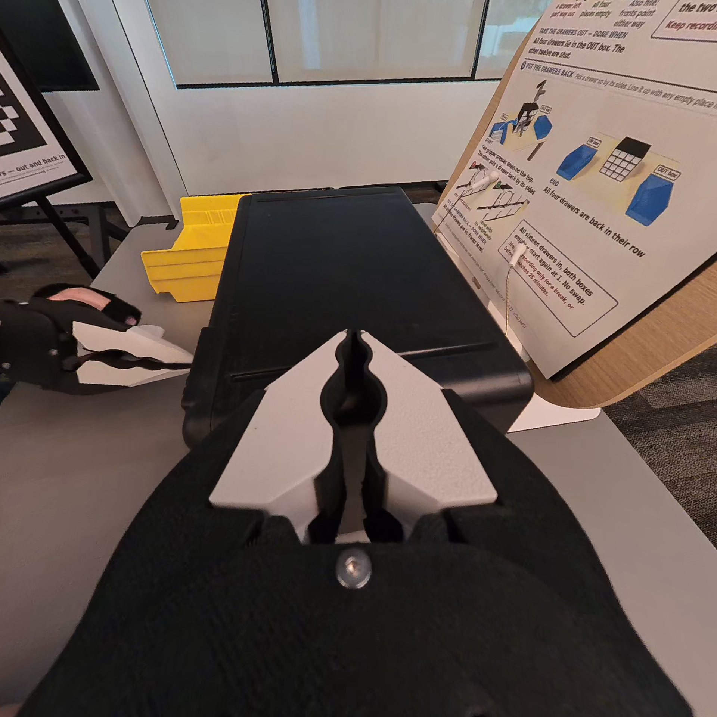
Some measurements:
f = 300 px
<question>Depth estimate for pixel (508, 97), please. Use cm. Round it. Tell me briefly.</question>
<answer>31 cm, roughly.</answer>
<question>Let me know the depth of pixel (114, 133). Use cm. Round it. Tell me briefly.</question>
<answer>It's about 209 cm away.</answer>
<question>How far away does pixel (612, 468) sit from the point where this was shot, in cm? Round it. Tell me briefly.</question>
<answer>The camera is 33 cm from pixel (612, 468).</answer>
